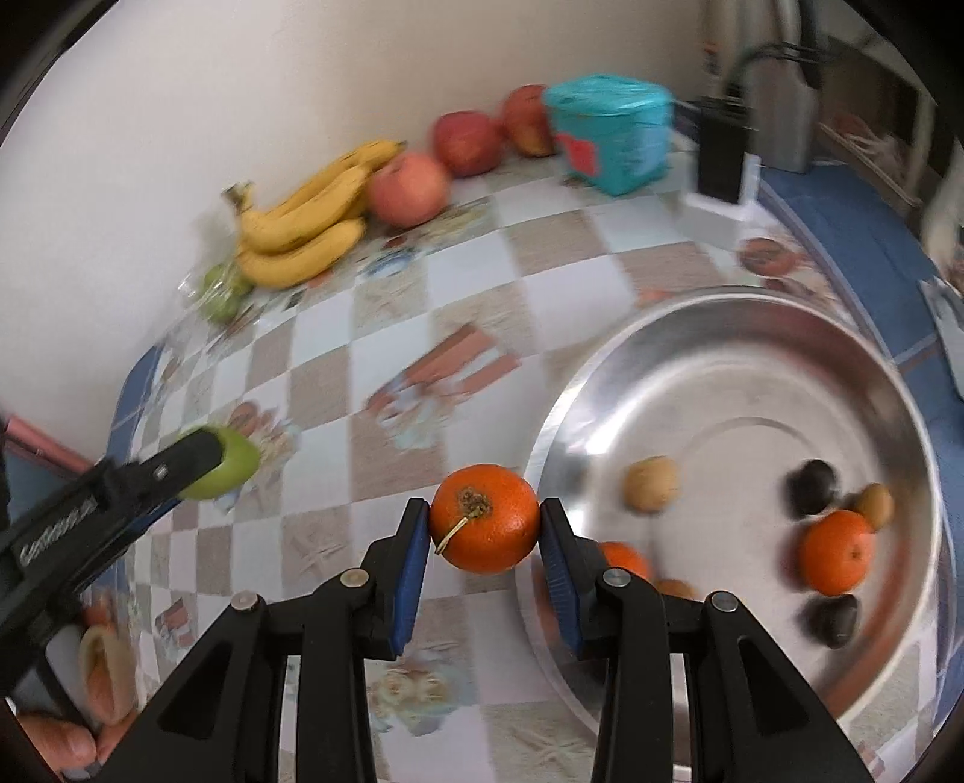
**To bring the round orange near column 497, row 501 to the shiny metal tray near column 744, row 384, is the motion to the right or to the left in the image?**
right

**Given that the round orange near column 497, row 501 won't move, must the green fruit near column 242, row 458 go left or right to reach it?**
right

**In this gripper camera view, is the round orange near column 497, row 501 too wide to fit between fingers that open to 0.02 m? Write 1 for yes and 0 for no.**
1

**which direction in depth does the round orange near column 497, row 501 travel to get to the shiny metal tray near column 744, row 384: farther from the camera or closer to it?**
farther

